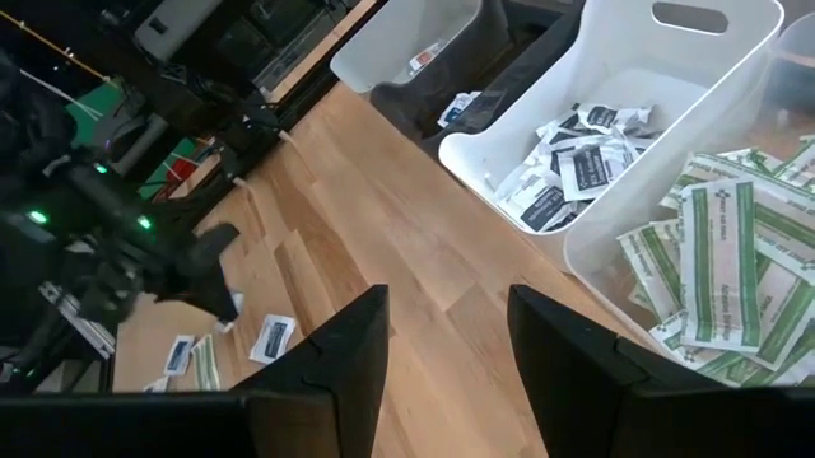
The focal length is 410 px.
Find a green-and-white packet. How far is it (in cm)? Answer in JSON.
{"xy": [717, 214], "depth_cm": 21.8}
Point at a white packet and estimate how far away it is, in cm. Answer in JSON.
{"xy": [176, 363], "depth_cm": 52.3}
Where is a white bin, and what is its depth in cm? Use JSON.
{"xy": [641, 61], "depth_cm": 34.3}
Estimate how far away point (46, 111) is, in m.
0.350
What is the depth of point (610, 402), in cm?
6.0
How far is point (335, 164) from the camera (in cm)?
55.4
